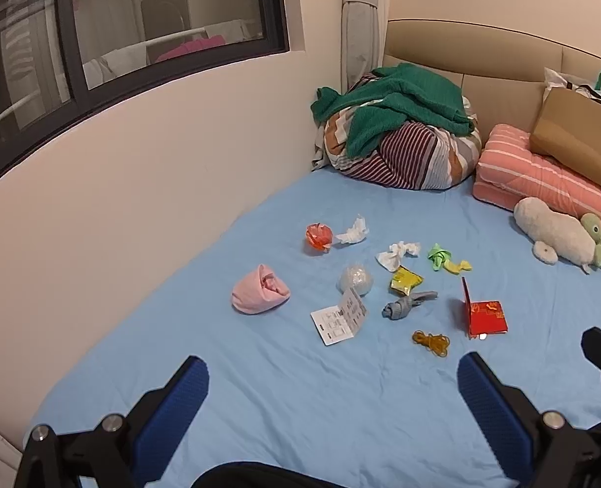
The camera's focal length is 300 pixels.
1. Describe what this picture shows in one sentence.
Small items, including crumpled wrappers, a folded card and a pink cloth, are scattered across a bed with bedding and a plush toy near the headboard, beside a wall with a window, while black gripper fingers with blue pads reach in from below.
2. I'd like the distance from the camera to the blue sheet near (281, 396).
Approx. 48.6 cm.
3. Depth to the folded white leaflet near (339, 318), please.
Approx. 60.2 cm.
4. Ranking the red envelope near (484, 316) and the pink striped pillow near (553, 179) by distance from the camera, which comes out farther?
The pink striped pillow.
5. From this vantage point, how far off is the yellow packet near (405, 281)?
Approx. 62.3 cm.
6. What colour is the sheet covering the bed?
Light blue
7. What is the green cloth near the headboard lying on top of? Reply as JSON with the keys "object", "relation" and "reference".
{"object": "green cloth", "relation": "on top of", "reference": "striped bundle of bedding"}
